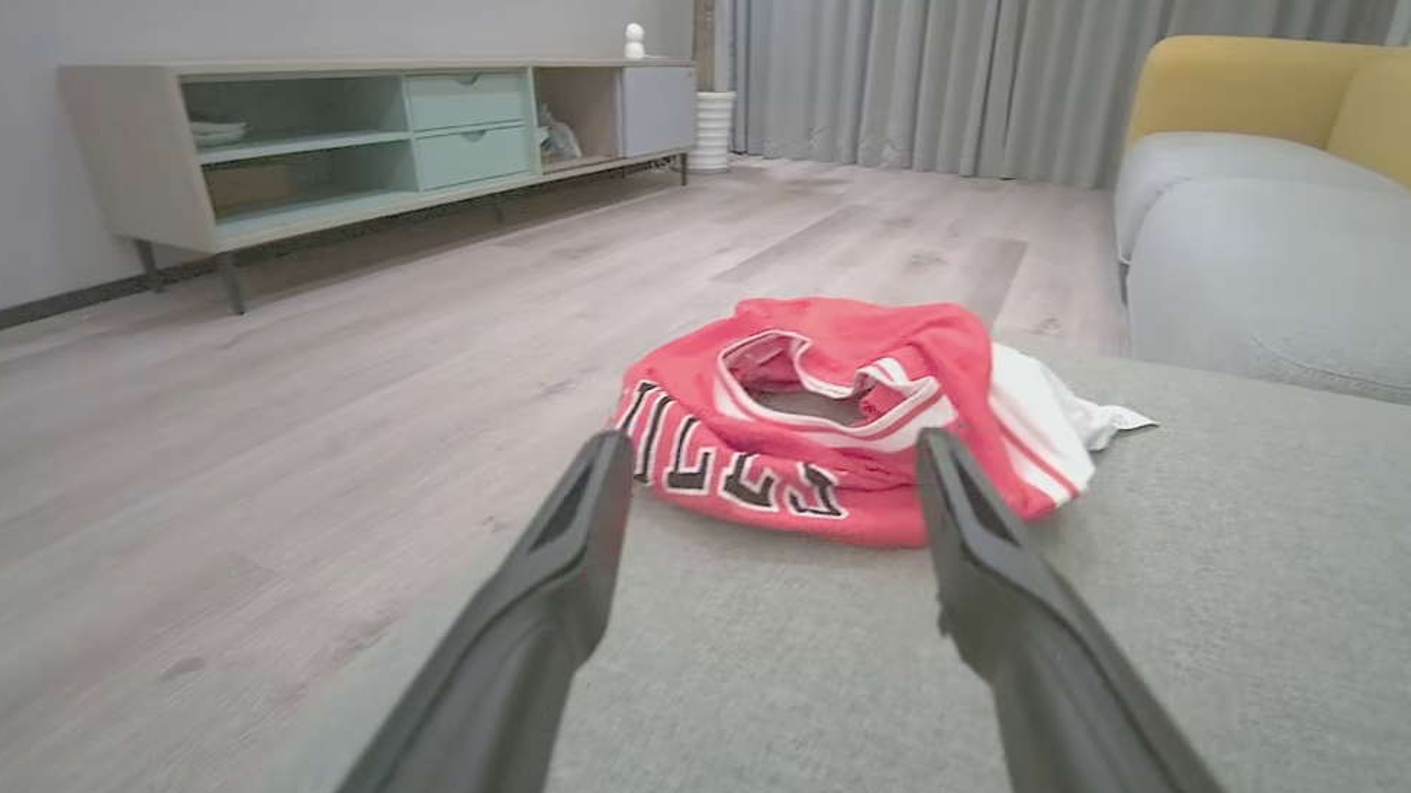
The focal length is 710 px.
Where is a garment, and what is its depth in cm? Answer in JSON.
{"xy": [776, 468], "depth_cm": 29.5}
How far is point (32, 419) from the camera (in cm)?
109.5
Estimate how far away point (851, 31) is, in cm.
358.9
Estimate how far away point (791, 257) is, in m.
2.100
